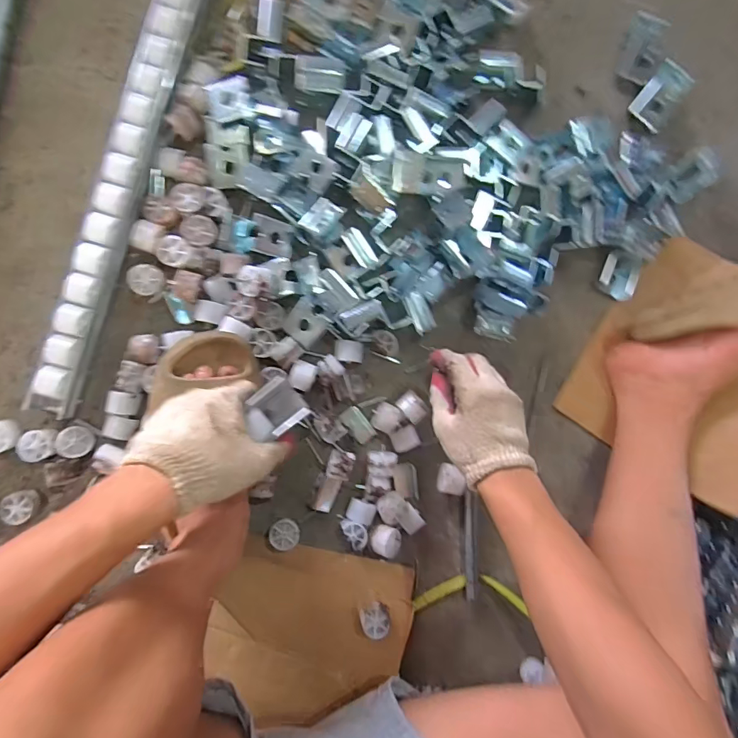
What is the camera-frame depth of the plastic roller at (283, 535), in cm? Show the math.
Opposite edges: (283, 518), (283, 552)
Real span across the view ≈ 4.1 cm
Span in pixels = 552 − 518 = 34 px
Focal length ≈ 450 px
Distance = focal length × real span ÷ span in pixels = 450 × 4.1 ÷ 34 = 54.3 cm
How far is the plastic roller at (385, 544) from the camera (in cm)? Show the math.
Opposite edges: (385, 524), (385, 559)
Real span across the view ≈ 4.3 cm
Span in pixels = 559 − 524 = 35 px
Distance = focal length × real span ÷ span in pixels = 450 × 4.3 ÷ 35 = 55.3 cm
